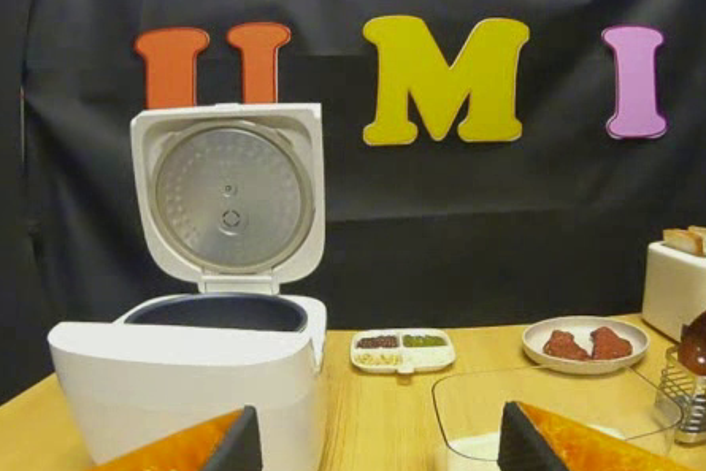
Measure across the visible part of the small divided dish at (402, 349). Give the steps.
Actual size ≈ 15.0 cm
Edges: (349, 352), (454, 352)
Apparent size = 454 - 349 = 105 px
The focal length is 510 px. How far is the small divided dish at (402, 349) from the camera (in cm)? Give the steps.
Depth = focal length × actual size / apparent size = 510 × 15.0 / 105 = 72.9 cm
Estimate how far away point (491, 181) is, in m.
1.00
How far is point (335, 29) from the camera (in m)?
0.90
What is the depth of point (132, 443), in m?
0.30
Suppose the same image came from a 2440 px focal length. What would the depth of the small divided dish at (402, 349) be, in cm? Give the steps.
Depth = focal length × actual size / apparent size = 2440 × 15.0 / 105 = 348.6 cm
